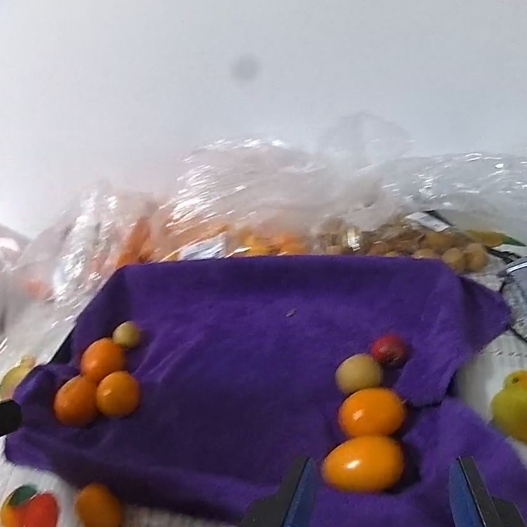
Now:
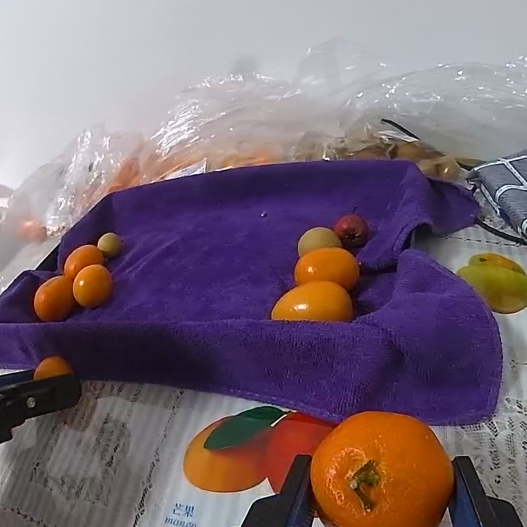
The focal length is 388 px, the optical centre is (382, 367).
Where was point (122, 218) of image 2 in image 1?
[137, 298]
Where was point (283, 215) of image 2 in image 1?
[311, 316]
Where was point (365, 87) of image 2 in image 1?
[394, 170]
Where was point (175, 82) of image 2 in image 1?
[184, 139]
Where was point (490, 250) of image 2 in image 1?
[522, 366]
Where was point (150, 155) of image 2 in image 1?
[162, 226]
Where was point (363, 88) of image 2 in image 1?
[391, 170]
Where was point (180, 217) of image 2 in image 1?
[200, 304]
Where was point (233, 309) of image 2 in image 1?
[275, 442]
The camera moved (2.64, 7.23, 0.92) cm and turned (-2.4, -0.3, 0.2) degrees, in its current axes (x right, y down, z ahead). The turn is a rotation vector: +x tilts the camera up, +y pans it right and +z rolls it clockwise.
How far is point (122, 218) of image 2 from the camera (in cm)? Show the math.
Match in image 1: (137, 298)
Lens distortion: too large to triangulate
Depth by eye ≈ 31.2 cm
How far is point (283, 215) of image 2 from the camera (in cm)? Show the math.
Match in image 1: (311, 316)
Lens distortion: too large to triangulate
Depth by eye ≈ 29.8 cm
